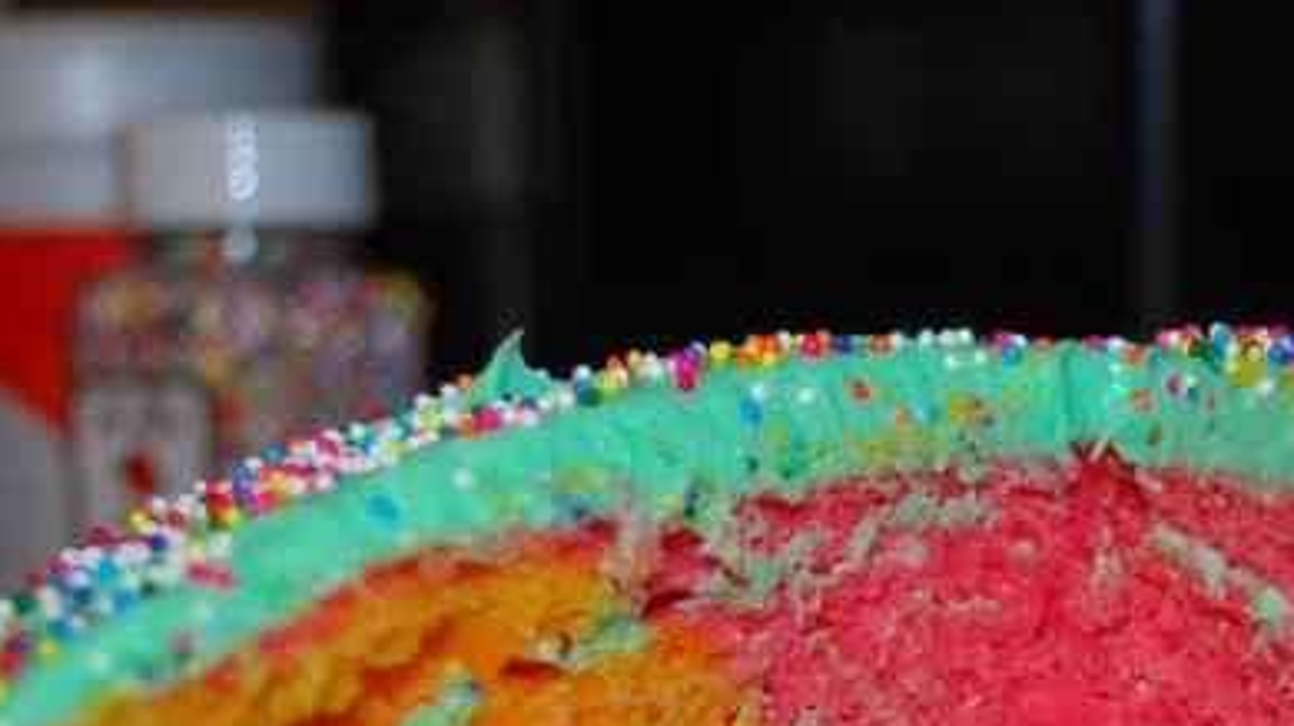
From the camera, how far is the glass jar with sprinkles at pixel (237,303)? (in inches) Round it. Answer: 22
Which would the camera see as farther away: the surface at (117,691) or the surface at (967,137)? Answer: surface at (967,137)
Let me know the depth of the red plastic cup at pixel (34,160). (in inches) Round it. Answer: 24
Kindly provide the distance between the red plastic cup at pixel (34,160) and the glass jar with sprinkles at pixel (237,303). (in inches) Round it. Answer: 3
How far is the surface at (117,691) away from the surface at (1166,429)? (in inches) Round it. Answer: 5
